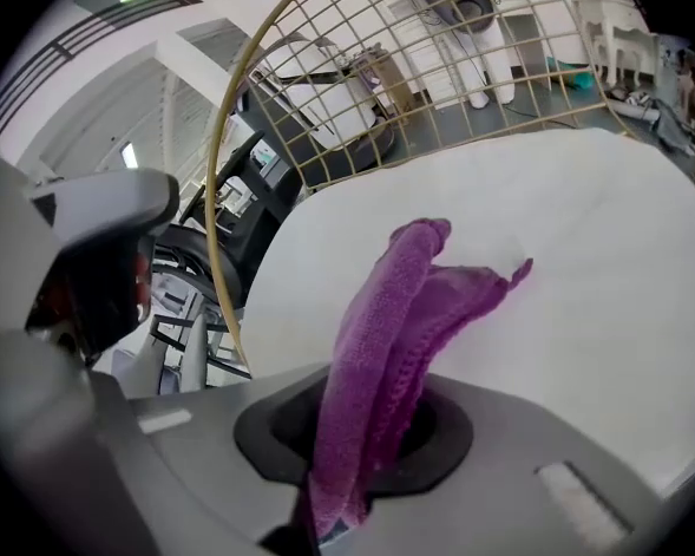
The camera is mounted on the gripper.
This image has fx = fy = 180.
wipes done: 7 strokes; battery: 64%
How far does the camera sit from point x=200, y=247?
15.4 in, roughly.

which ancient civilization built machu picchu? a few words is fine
the inca empire

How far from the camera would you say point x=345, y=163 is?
Around 43.2 in.

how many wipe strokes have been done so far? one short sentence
7 strokes have been done so far.

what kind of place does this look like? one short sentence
it looks like a bright indoor workspace with furniture around.

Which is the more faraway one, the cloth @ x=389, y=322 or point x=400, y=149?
Point x=400, y=149 is more distant.

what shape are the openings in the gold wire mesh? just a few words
roughly square, like a grid

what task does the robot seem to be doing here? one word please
wiping

